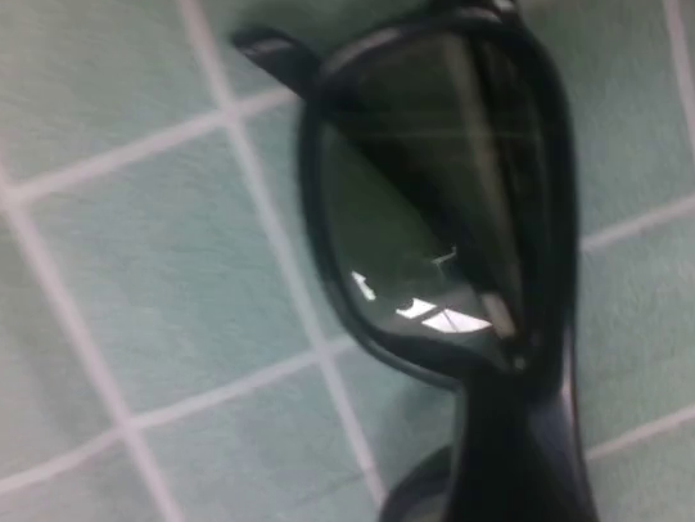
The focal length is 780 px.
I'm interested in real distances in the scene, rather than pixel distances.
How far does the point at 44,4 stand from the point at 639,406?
0.137 m

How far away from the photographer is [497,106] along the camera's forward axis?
0.140 meters

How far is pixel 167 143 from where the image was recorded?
13.8cm

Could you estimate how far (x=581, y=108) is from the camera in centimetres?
14.7

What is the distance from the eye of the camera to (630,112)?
5.85 inches

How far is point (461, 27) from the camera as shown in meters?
0.135

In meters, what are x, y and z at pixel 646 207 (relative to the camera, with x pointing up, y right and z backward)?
(0.010, 0.058, -0.154)

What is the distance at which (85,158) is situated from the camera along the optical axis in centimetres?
13.7

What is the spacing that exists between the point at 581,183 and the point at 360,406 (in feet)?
0.200

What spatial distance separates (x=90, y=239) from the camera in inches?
5.51

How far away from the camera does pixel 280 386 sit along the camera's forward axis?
0.499ft

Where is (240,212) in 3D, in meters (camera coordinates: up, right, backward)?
(0.009, -0.020, -0.143)

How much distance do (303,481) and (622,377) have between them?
0.226 ft

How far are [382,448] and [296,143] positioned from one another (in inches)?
2.52

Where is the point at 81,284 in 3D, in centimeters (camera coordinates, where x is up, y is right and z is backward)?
(-0.4, -4.8, -14.2)

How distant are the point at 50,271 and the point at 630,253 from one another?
11.0 centimetres

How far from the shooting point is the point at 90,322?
0.471 feet
